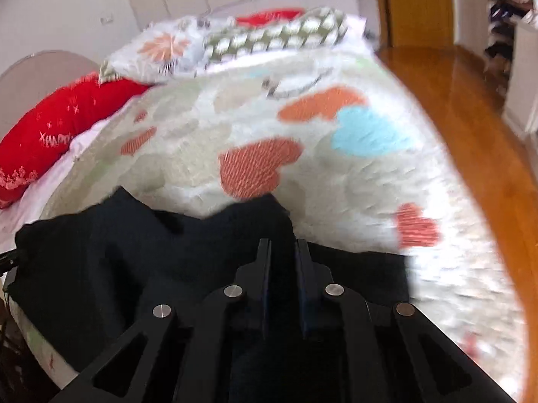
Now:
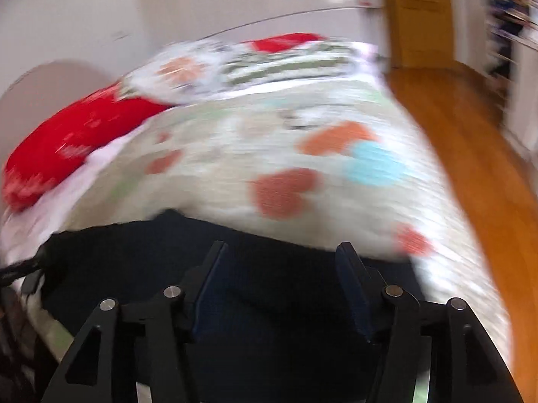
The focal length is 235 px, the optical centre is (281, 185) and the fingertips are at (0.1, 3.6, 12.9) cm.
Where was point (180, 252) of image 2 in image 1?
[133, 240]
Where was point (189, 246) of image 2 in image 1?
[141, 230]
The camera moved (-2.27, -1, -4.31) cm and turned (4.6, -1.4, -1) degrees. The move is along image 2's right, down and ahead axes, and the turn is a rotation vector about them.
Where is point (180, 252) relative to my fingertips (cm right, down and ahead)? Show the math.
Same point in image 1: (133, 240)
Lens distortion: too large to triangulate
Depth by eye: about 23.4 cm
Right of the camera: about -11.0 cm
Down from the camera: about 7.3 cm
From the fingertips = (right, down, depth) - fingertips = (-11.0, 7.3, 23.4) - (0.1, 3.6, 12.9) = (-11.1, 3.7, 10.5) cm
Would the fingertips close on that exact spot? no
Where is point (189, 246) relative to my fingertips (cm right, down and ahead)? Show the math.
Same point in image 1: (141, 230)
Lens distortion: too large to triangulate
Depth by eye: about 23.8 cm
Right of the camera: about -10.1 cm
Down from the camera: about 6.6 cm
From the fingertips = (right, down, depth) - fingertips = (-10.1, 6.6, 23.8) - (0.1, 3.6, 12.9) = (-10.2, 3.0, 10.9) cm
Would the fingertips close on that exact spot? no
